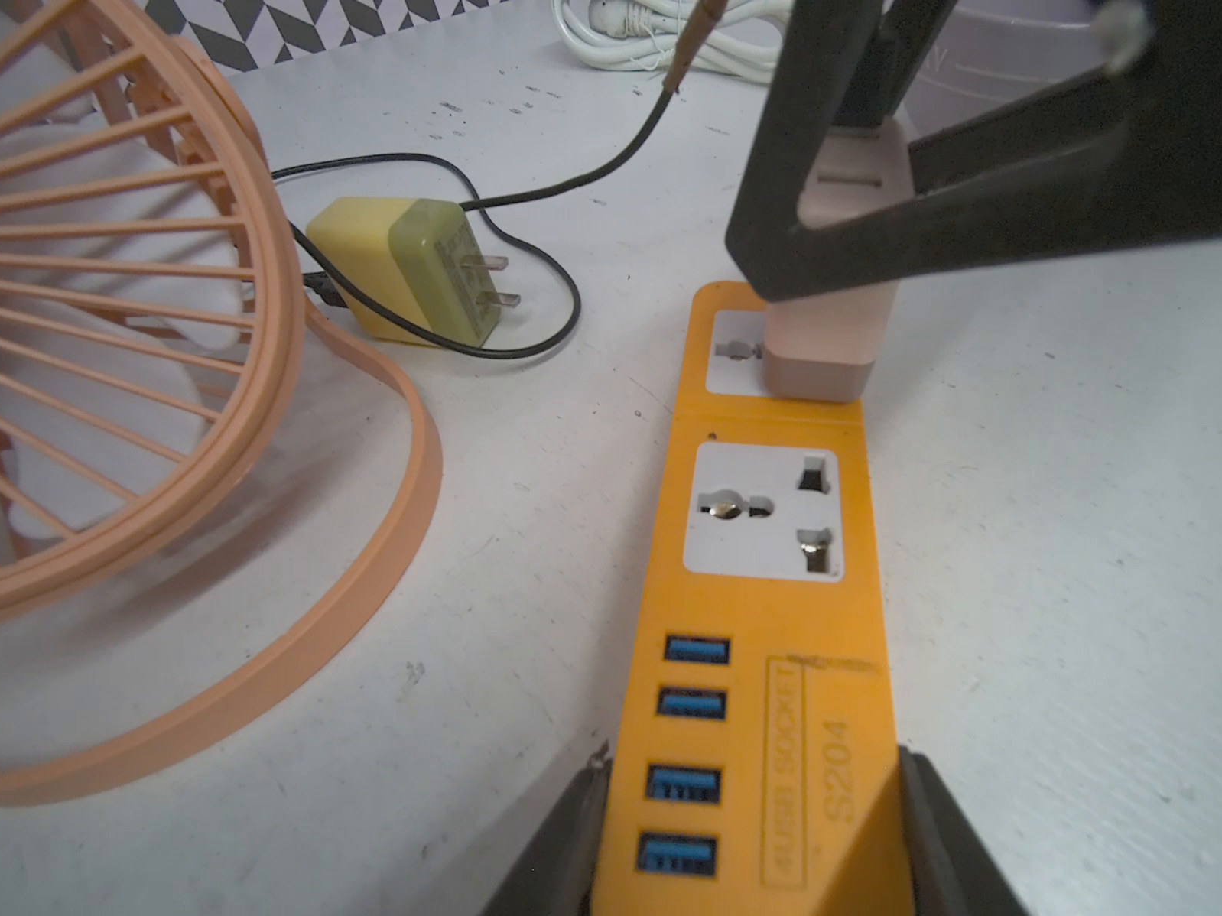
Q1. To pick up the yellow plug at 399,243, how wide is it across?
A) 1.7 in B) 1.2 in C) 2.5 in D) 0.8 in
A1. A

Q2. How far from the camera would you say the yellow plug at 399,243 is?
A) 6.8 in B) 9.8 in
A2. A

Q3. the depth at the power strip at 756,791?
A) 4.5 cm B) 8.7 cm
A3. B

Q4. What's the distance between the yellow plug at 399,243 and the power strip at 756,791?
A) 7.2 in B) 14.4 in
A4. A

